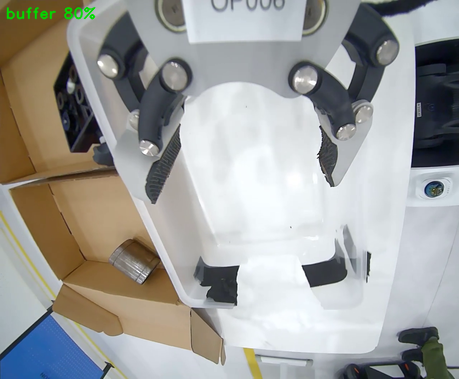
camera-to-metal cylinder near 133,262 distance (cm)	28.1
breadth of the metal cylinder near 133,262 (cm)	7.1
